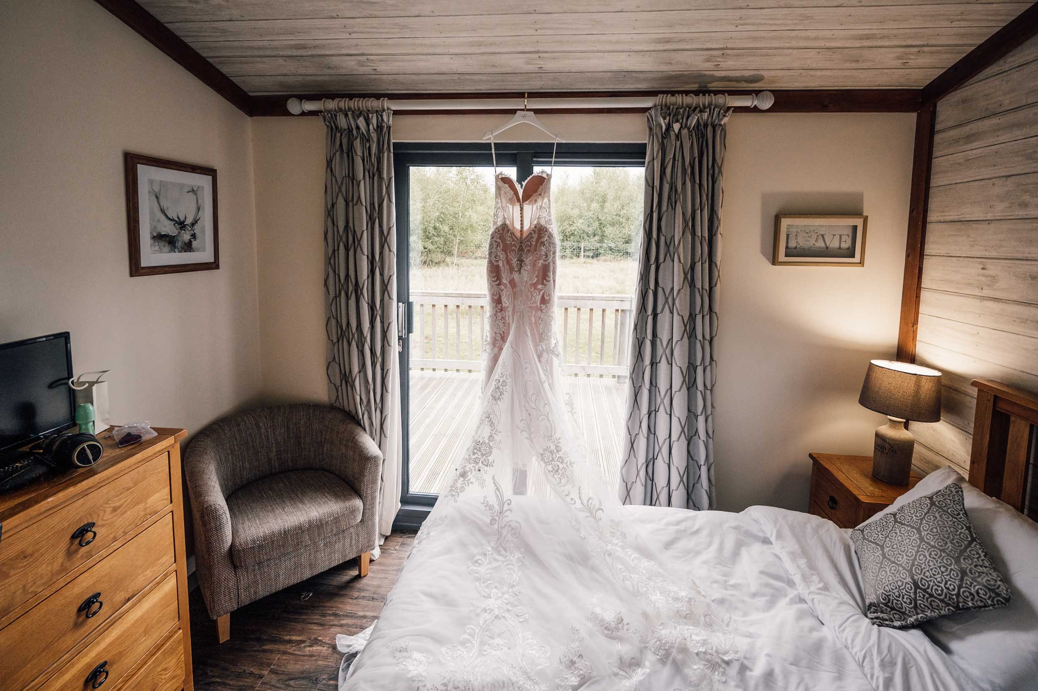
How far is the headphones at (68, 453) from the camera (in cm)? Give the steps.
Edge pixels: (42, 452), (103, 449)
True span ≈ 18.1 cm
Apparent span = √((103 - 42)² + (452 - 449)²) = 61 px
Focal length ≈ 560 px
Depth = focal length · true span / apparent span = 560 · 18.1 / 61 = 166.2 cm
